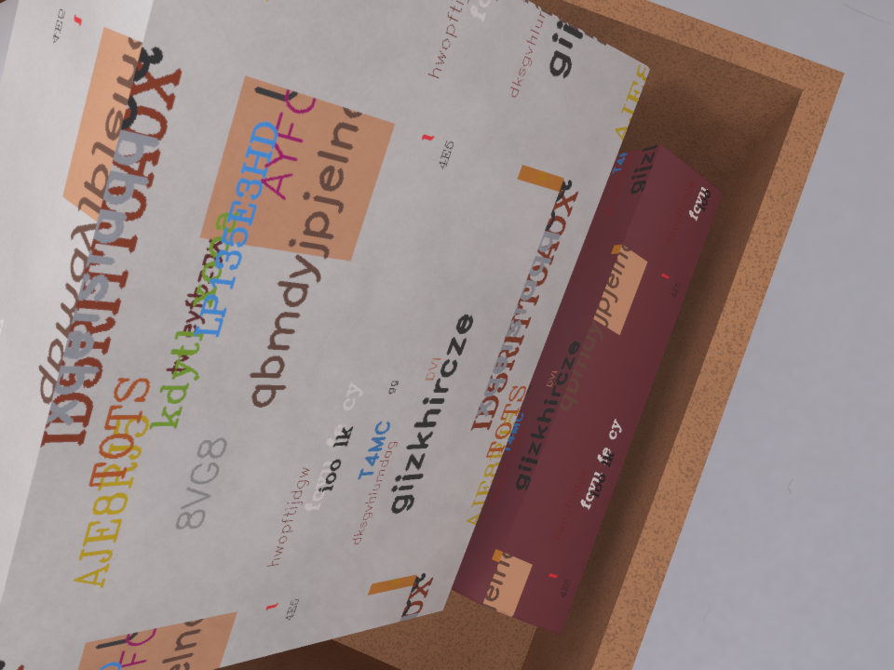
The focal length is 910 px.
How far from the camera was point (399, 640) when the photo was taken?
462 millimetres

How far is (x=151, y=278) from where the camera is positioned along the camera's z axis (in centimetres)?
19.2

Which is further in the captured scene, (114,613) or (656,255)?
(656,255)

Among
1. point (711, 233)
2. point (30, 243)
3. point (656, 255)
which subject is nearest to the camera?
point (30, 243)

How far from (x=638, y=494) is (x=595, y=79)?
156mm

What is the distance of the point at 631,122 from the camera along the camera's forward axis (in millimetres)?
416

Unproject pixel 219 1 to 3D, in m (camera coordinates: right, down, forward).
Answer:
(-0.045, -0.065, 0.178)

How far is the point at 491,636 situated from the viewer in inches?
18.19

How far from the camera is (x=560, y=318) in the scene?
0.353 meters

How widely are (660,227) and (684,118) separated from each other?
2.78 inches

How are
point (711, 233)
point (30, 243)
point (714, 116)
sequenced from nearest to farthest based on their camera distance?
point (30, 243), point (714, 116), point (711, 233)

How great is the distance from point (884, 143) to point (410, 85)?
39.6 cm

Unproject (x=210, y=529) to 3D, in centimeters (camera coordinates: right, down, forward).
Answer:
(-6.1, 5.0, 23.3)

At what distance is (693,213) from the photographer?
0.360m

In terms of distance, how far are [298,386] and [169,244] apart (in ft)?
0.187

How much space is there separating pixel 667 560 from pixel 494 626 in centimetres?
17.9

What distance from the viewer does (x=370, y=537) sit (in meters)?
0.280

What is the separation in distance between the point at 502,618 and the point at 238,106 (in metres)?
0.342

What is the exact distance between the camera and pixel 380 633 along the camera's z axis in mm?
462

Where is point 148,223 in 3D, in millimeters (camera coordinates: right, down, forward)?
(-61, -23, 187)

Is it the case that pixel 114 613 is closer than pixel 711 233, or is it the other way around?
pixel 114 613

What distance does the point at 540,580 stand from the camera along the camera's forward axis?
1.069 feet

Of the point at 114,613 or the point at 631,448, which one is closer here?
the point at 114,613
